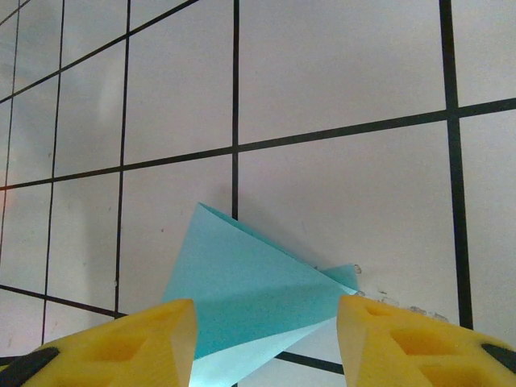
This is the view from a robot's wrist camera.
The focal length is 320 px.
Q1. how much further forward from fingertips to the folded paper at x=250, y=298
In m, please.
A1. approx. 0.046 m

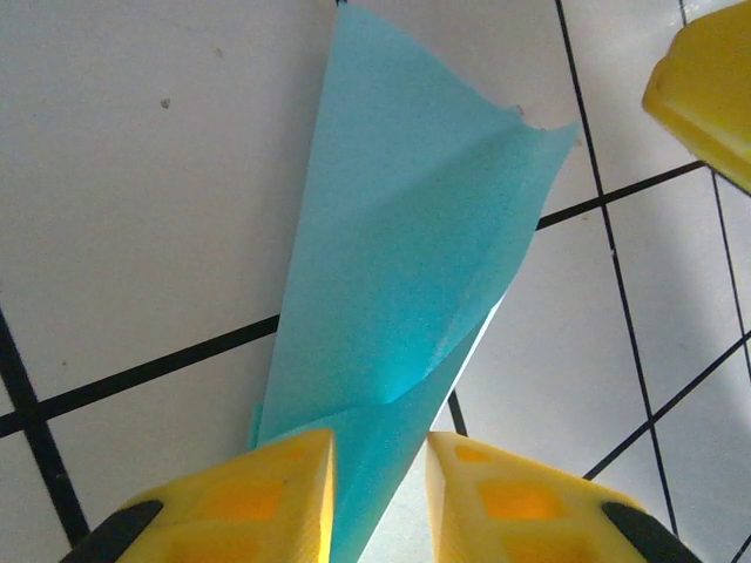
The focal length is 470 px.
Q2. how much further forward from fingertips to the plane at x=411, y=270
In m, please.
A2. approx. 0.055 m

